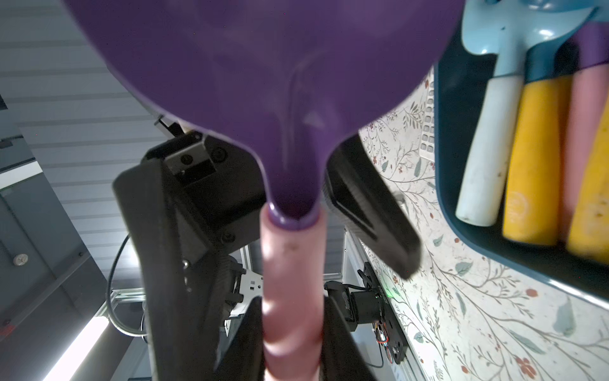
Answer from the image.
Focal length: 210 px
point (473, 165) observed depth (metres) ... 0.163
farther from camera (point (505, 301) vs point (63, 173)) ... point (63, 173)
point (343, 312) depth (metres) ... 0.486
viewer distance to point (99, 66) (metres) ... 0.576
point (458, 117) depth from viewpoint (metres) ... 0.190
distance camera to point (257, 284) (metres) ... 0.410
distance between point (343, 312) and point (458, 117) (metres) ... 0.440
